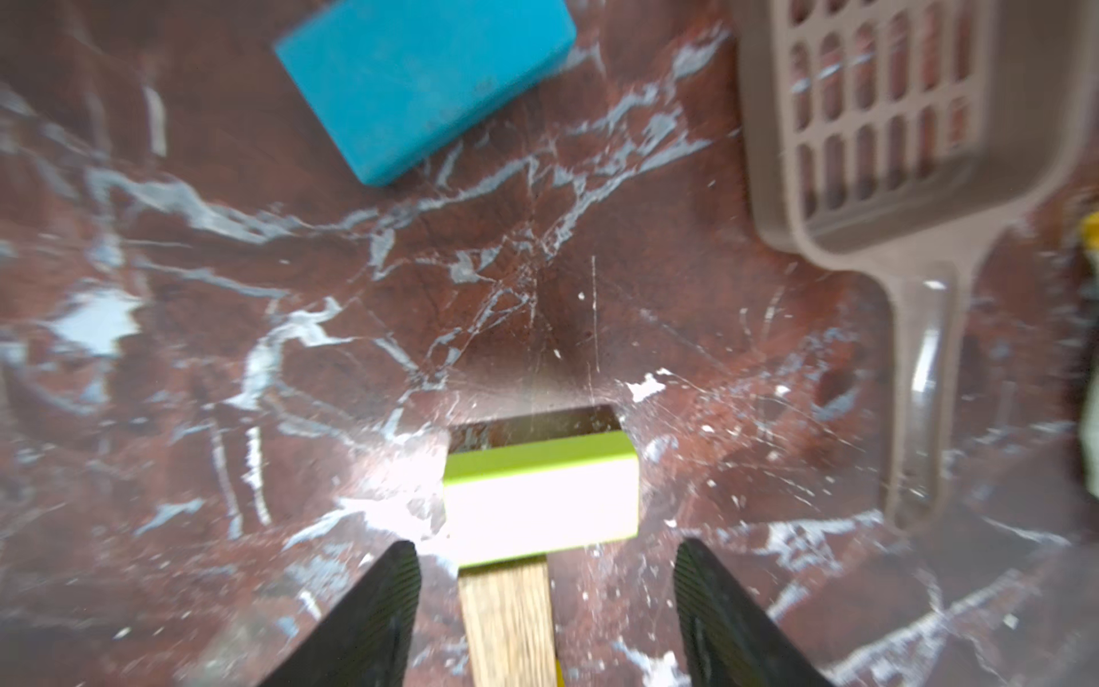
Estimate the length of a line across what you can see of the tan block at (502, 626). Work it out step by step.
Real size ≈ 3.0 cm
Edge pixels: (465, 631), (553, 621)
Apparent size = √((553 - 465)² + (631 - 621)²) = 89 px
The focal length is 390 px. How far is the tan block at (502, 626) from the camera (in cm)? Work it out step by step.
Depth = focal length × real size / apparent size = 390 × 3.0 / 89 = 13.1 cm
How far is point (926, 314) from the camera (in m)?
0.114
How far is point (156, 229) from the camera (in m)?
0.099
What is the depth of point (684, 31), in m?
0.105
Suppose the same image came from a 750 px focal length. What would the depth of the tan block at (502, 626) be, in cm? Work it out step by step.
Depth = focal length × real size / apparent size = 750 × 3.0 / 89 = 25.3 cm
